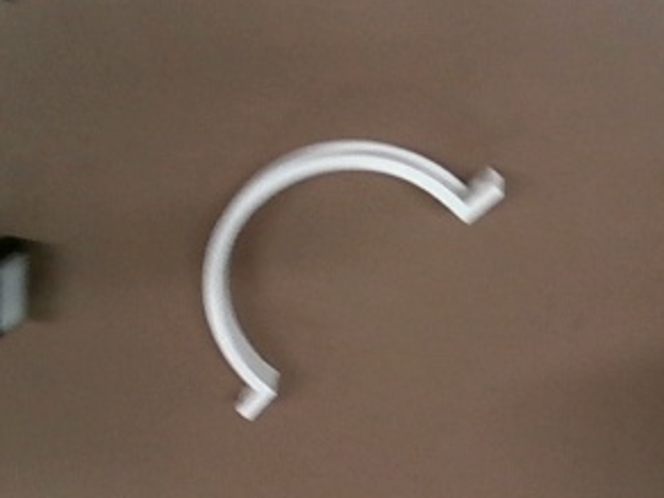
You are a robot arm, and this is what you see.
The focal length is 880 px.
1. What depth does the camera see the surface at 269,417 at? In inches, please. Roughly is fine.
21 inches
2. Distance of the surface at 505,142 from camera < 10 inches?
no
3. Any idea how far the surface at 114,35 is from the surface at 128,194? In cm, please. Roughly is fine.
8 centimetres
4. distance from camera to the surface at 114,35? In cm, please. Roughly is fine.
46 centimetres
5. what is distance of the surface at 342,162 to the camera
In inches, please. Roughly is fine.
18 inches
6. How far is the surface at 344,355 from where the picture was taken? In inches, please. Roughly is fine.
20 inches
